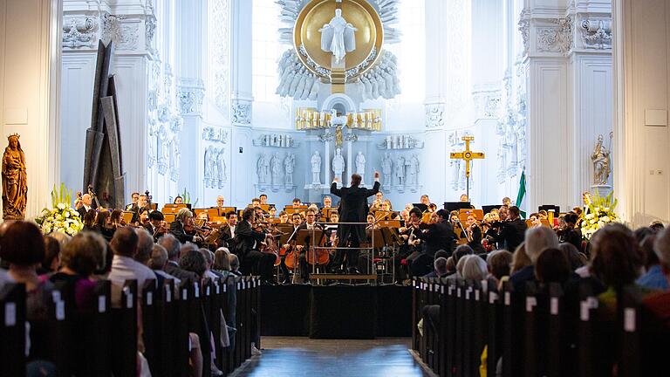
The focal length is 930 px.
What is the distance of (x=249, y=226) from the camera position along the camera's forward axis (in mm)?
14359

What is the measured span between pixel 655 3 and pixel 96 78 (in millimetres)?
10761

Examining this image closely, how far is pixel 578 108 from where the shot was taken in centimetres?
2212

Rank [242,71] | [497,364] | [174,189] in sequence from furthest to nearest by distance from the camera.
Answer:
[242,71], [174,189], [497,364]

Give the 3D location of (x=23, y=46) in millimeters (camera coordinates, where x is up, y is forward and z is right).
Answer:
(2386, 15695, -5250)

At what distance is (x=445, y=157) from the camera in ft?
111

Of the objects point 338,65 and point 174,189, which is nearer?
point 174,189

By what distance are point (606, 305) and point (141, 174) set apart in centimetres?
1878

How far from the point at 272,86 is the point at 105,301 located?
32.0 meters

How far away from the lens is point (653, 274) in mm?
4828

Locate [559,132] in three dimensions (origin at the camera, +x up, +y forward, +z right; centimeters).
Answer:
(138, 2284, 550)

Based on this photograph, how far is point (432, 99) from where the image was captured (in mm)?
34812

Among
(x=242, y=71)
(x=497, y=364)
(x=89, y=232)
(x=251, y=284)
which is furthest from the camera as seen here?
(x=242, y=71)

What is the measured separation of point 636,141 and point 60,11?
10189 mm

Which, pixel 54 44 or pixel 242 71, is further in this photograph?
pixel 242 71

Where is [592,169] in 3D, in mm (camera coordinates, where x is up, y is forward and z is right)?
(440, 21859, 6043)

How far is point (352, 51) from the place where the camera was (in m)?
36.3

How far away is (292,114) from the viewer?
36.7 m

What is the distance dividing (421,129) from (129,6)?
15.8 meters

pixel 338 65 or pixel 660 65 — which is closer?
pixel 660 65

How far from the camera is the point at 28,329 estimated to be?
15.1ft

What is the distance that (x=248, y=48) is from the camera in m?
34.6

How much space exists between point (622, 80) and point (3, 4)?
35.1 ft
